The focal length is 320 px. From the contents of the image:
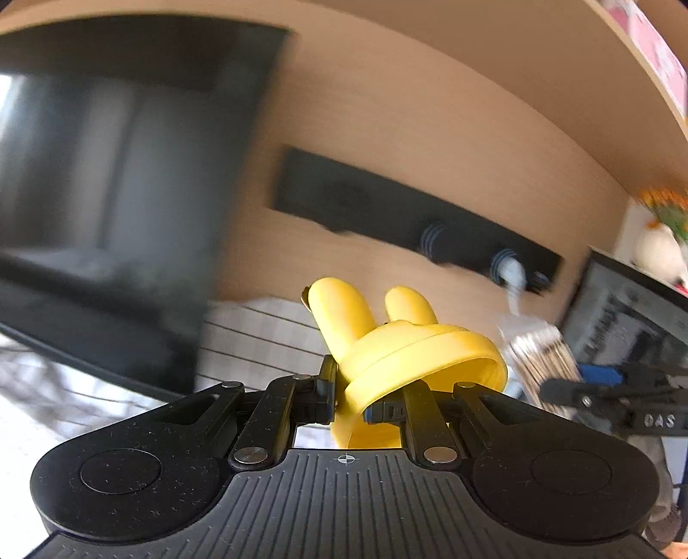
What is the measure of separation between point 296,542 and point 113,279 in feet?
1.06

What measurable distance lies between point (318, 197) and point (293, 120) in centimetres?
10.4

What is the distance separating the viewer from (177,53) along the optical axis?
0.21m

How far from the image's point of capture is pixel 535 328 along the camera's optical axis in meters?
0.21

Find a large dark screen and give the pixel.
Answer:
(108,193)

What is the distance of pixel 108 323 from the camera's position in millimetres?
275

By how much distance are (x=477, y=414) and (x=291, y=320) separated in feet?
1.31

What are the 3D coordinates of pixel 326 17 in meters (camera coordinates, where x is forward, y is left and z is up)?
(0.311, 0.026, 0.348)

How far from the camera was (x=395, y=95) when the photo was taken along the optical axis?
0.36 meters

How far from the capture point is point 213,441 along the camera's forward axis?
2.58 inches

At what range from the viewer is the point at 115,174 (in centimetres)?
23.6

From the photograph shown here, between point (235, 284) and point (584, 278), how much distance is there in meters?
0.54

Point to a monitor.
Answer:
(631, 318)

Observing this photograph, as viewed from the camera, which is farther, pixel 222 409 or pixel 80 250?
pixel 80 250

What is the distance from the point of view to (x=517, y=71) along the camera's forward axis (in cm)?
31.7

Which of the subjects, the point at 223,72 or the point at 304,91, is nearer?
the point at 223,72

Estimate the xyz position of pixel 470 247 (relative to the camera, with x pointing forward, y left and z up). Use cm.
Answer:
(44.9, -18.1, 5.6)

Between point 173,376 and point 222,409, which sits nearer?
point 222,409

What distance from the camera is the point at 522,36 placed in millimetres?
237
